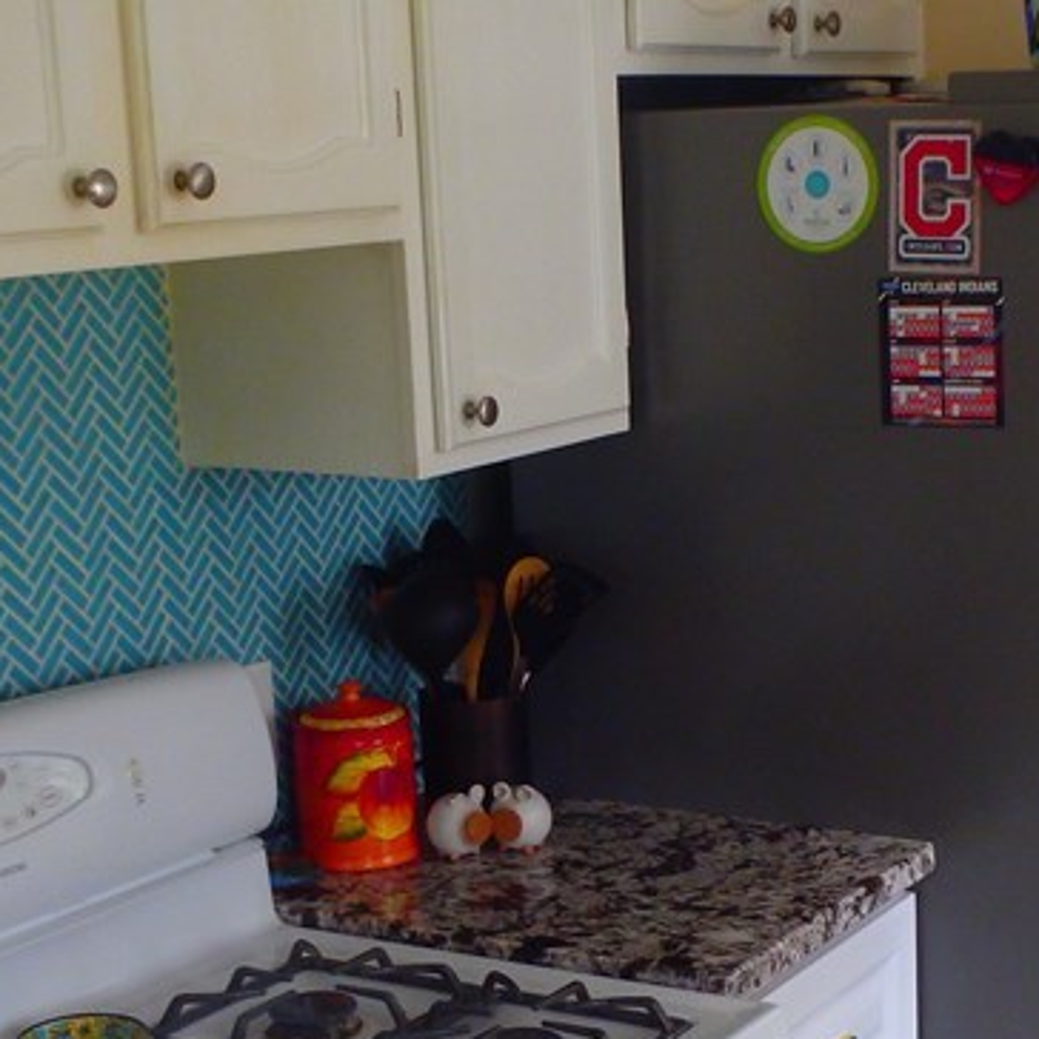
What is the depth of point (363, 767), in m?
2.57
